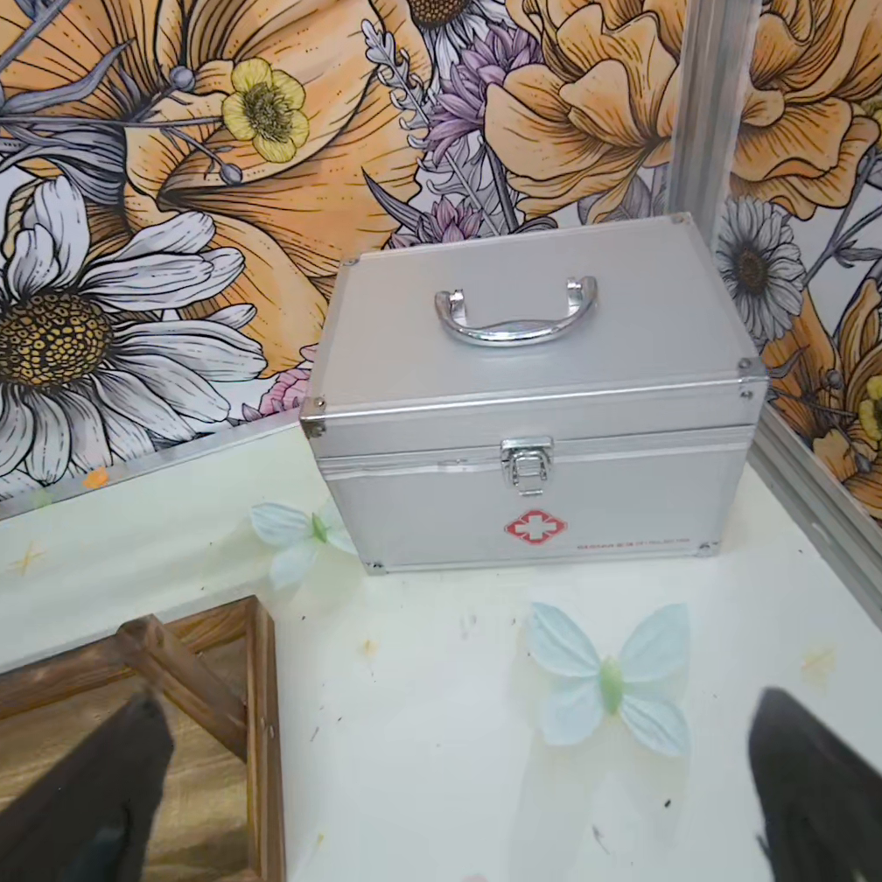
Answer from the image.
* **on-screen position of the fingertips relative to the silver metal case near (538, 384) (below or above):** below
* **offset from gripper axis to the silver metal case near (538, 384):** 4.2 cm to the right and 5.5 cm down
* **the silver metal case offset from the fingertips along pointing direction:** 21.9 cm
